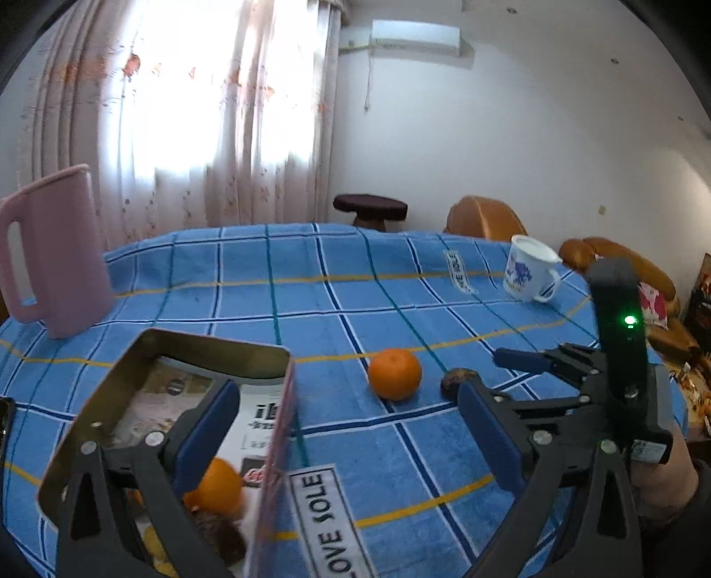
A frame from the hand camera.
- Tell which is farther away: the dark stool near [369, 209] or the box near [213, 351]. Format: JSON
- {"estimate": "dark stool"}
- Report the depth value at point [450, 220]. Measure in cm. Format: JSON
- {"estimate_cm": 192.8}
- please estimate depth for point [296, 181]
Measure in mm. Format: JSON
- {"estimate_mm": 1922}
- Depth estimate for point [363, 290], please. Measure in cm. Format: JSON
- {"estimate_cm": 38.3}
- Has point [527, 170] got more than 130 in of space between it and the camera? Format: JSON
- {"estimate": false}
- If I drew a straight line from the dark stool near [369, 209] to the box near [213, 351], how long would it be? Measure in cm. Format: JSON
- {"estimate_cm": 194.1}
